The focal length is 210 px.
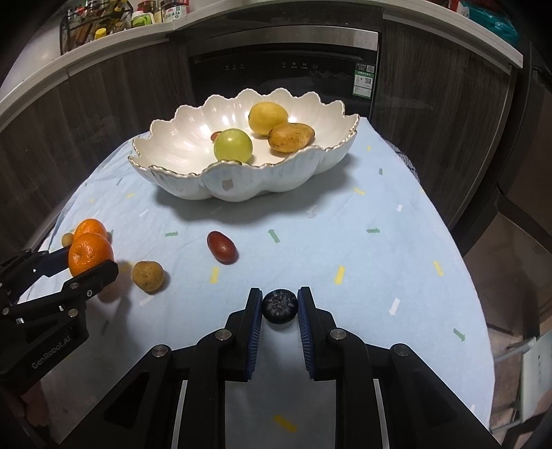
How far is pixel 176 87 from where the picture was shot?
535 millimetres

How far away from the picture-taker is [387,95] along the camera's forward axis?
1.148ft

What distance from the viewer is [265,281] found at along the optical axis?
15.6 cm

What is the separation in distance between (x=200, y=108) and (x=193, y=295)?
0.311 metres

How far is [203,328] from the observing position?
5.18 inches

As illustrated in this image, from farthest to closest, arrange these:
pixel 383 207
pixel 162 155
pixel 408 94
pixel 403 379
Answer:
pixel 408 94, pixel 162 155, pixel 383 207, pixel 403 379

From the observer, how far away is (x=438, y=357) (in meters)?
0.102

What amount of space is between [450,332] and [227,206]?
9.24 inches

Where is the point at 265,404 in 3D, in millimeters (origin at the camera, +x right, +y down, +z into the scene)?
(-8, 98, 98)

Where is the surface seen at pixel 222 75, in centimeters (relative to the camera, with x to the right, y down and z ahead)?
(-16.9, -49.1, 48.7)

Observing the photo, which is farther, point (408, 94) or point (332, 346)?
point (408, 94)

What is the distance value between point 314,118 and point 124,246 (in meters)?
0.303

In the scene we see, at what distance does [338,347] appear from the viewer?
7.2cm

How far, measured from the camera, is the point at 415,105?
1.082 feet

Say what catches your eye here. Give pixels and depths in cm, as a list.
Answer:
- blue tablecloth [379, 262]: 15.9 cm
- blueberry [279, 307]: 11.8 cm

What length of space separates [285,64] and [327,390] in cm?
60.4

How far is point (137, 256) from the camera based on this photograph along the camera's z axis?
0.173 meters
